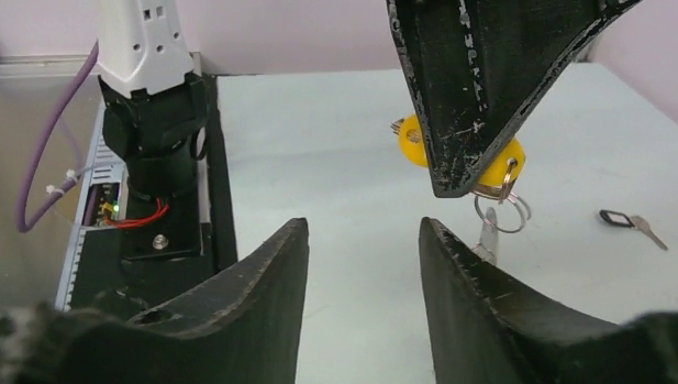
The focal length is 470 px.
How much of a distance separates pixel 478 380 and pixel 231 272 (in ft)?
0.177

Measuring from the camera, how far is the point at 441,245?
0.113 metres

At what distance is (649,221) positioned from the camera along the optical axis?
0.552 m

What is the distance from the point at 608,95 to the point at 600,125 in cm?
11.1

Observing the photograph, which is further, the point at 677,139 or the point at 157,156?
the point at 677,139

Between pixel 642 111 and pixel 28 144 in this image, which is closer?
pixel 28 144

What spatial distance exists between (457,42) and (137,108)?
1.068ft

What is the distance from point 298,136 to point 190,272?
23.9cm

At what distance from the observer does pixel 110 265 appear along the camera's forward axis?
1.456ft

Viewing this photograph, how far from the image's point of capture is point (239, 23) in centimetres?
73.2

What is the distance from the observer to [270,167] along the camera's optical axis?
1.869 feet

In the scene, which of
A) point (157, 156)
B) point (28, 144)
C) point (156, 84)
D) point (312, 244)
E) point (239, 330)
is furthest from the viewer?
point (28, 144)

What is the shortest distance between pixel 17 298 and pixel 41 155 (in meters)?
0.197

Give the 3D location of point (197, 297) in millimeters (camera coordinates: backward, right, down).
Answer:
(-87, -25, 19)

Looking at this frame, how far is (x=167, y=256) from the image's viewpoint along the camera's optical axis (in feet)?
1.490

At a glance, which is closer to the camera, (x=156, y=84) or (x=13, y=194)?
(x=156, y=84)

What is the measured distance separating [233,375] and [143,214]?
0.461m

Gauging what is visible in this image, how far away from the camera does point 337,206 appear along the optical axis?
0.530 meters

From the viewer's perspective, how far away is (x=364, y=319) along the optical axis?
0.429m

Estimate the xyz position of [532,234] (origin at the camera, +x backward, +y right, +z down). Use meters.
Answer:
(-0.520, 0.217, 0.048)

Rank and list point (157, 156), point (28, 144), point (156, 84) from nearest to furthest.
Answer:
point (156, 84) → point (157, 156) → point (28, 144)

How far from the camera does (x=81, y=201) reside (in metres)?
0.504

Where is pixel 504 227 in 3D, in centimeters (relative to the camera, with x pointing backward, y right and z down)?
(-52.7, 18.8, 4.0)
